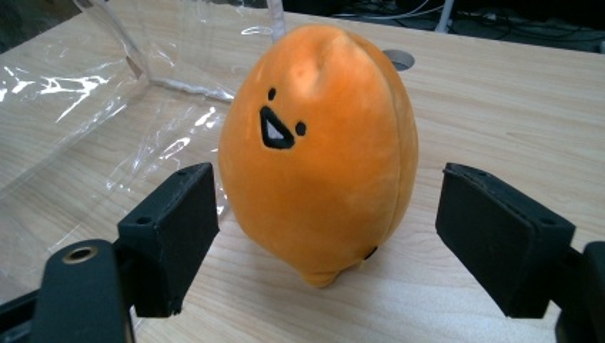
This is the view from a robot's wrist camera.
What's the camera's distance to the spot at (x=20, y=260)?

Around 9.2 in.

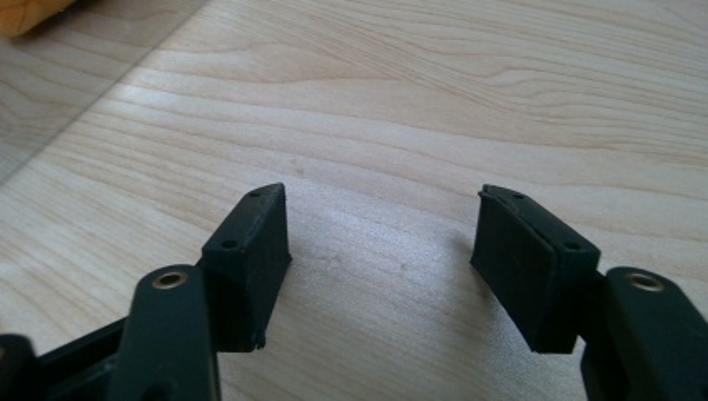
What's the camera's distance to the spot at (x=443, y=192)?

Around 4.7 in.

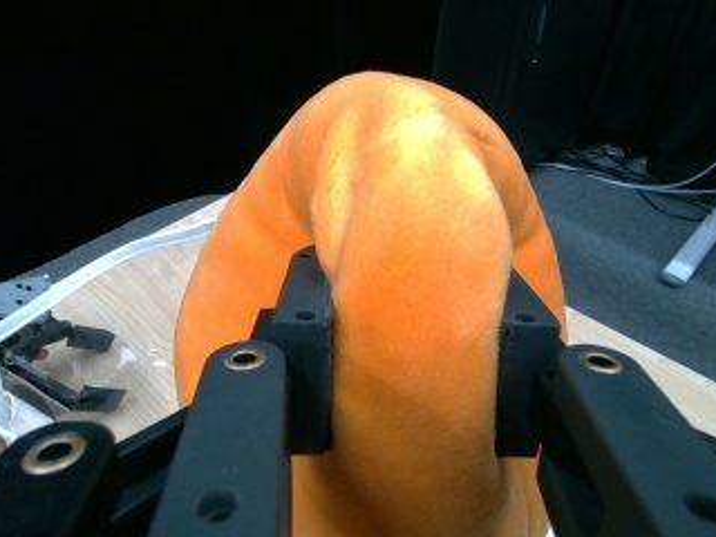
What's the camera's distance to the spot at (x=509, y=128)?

Around 60.3 in.

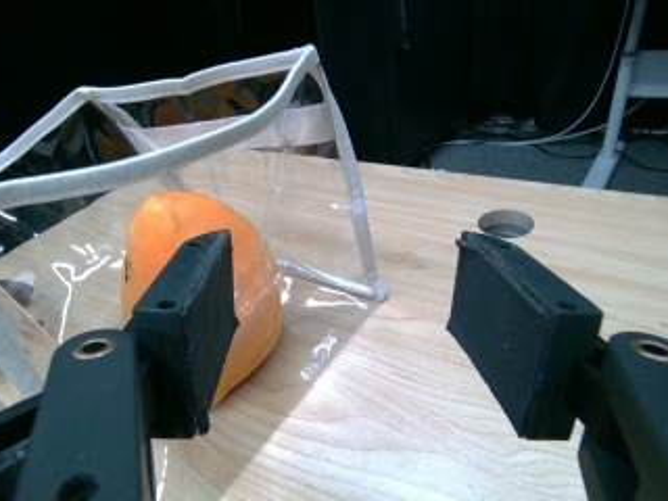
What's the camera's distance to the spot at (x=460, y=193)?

Around 19.6 in.

